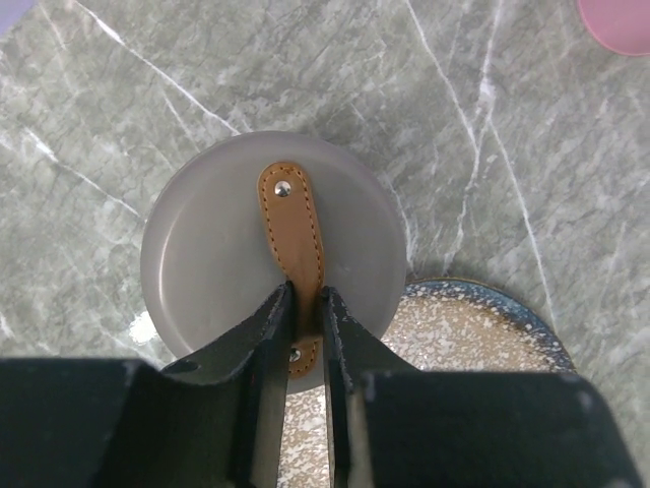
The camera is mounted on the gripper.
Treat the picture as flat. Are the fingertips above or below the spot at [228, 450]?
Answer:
In the picture, the fingertips are above the spot at [228, 450].
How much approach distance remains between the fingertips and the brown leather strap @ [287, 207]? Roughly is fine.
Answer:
About 2 centimeters along the axis.
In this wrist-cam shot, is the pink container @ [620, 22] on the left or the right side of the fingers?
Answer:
Hmm, right.
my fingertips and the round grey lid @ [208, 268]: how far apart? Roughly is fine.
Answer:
Close to 4 centimeters.
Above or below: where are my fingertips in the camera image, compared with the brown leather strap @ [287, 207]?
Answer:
The fingertips appear below the brown leather strap @ [287, 207] in the camera image.
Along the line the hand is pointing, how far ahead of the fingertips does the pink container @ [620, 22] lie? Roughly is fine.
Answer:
About 24 centimeters.
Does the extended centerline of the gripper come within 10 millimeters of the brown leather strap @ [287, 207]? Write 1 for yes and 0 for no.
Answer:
0
